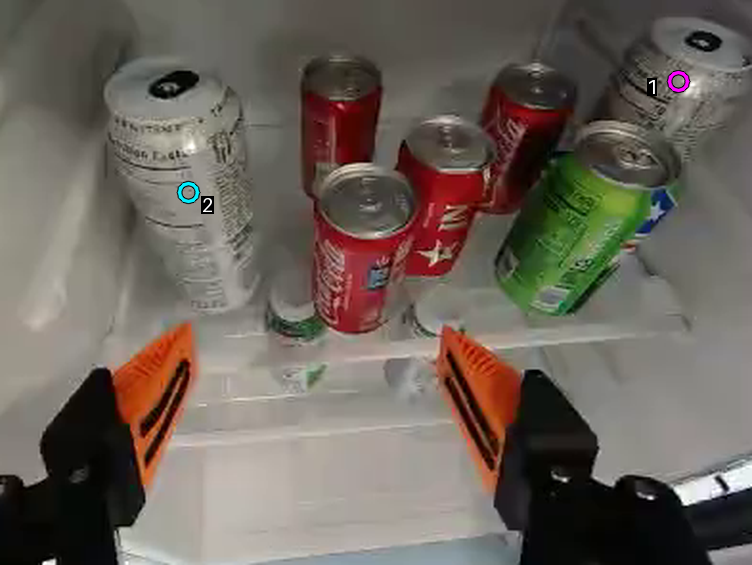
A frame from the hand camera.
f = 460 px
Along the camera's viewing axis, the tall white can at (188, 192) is 22 cm out.
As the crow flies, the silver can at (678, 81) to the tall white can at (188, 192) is 26 cm.
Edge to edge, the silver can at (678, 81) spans 6 cm.
